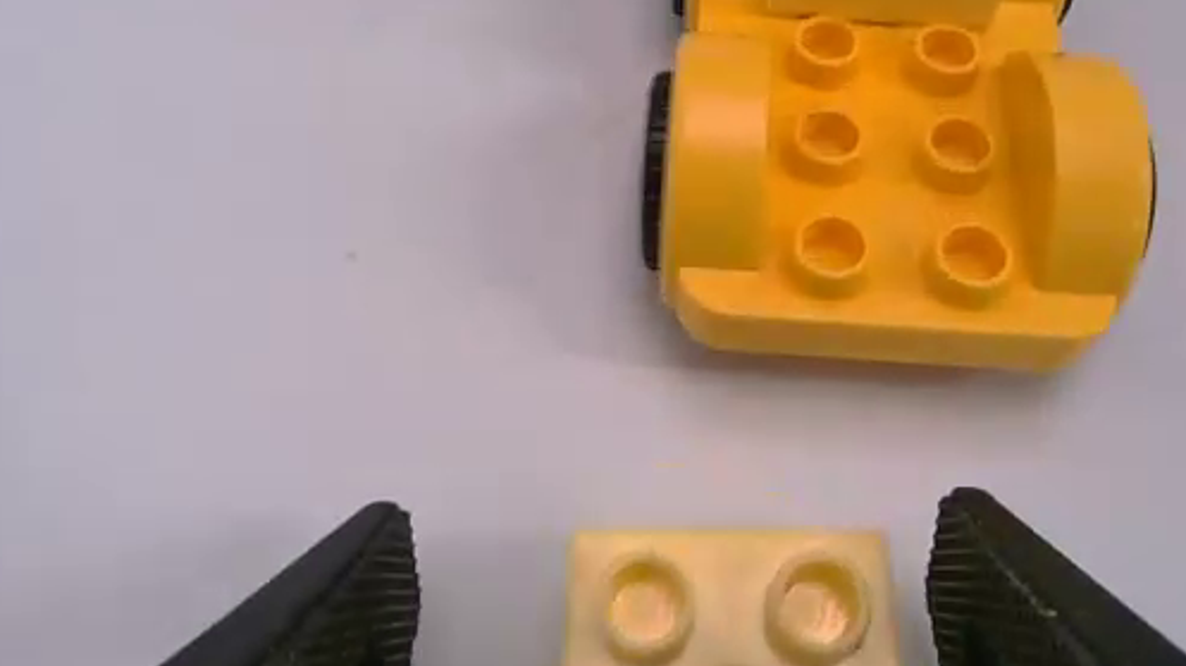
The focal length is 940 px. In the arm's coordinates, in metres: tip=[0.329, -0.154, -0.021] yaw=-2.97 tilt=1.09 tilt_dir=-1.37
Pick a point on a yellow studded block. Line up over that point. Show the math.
Yellow studded block: pixel (729, 652)
Where the gripper would land: (676, 547)
Error right in the picture ~ 0.005 m
Error up in the picture ~ -0.010 m
Picture right, in the arm's axes = (cos(yaw), sin(yaw)) = (cos(-2.97), sin(-2.97)) = (-0.985, -0.171)
Picture up, in the arm's axes = (-sin(yaw), cos(yaw)) = (0.171, -0.985)
Move = error right * picture right + error up * picture up = 0.005 * (-0.985, -0.171) + (-0.010) * (0.171, -0.985) = (-0.007, 0.009) m
Target = tip + move = (0.329, -0.154) + (-0.007, 0.009) = (0.322, -0.145) m
Length of the move = sqrt((-0.007)**2 + 0.009**2) = 0.011 m
Already lined up (within 0.02 m)? 0.011 < 0.02, so yes
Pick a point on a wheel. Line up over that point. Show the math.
Wheel: pixel (655, 153)
Where the gripper would land: (676, 547)
Error right in the picture ~ -0.002 m
Error up in the picture ~ 0.044 m
Picture right, in the arm's axes = (cos(yaw), sin(yaw)) = (cos(-2.97), sin(-2.97)) = (-0.985, -0.171)
Picture up, in the arm's axes = (-sin(yaw), cos(yaw)) = (0.171, -0.985)
Move = error right * picture right + error up * picture up = -0.002 * (-0.985, -0.171) + 0.044 * (0.171, -0.985) = (0.009, -0.043) m
Target = tip + move = (0.329, -0.154) + (0.009, -0.043) = (0.338, -0.197) m
Length of the move = sqrt(0.009**2 + (-0.043)**2) = 0.044 m
Already lined up (within 0.02 m)? 0.044 >= 0.02, so no
